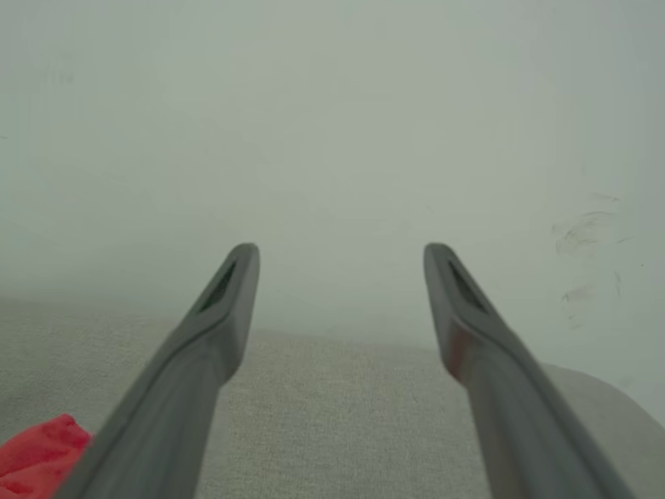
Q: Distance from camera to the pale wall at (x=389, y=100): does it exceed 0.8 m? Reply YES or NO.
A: NO
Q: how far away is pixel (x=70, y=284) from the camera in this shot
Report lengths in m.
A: About 0.662 m.
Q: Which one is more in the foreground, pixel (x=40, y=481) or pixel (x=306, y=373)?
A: It looks like pixel (x=40, y=481) is nearer.
